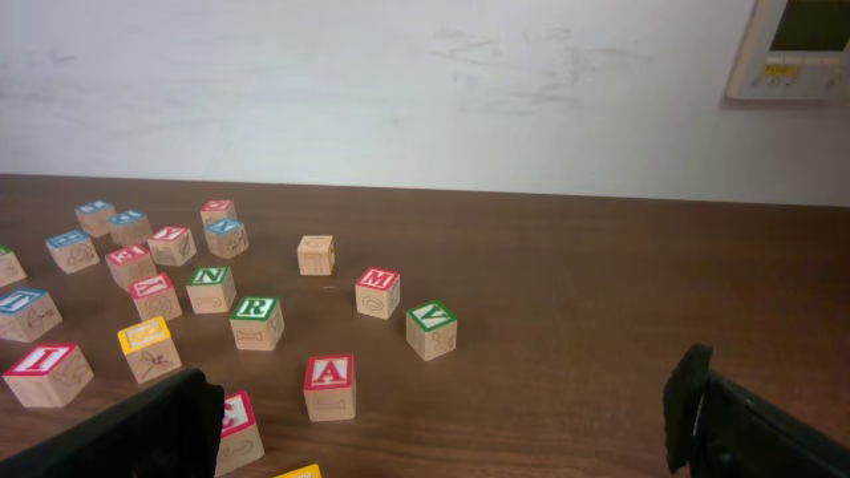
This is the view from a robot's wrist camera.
Picture this frame reflected across its vertical center line. On which side of the cube at (146, 340), right or left, does the block at (328, 380) land?
a. left b. right
Answer: a
If a divider were set up midway between the block at (328, 380) and the cube at (146, 340), which compartment would the block at (328, 380) end up in, from the camera's view: right or left?
a. left b. right
Answer: b
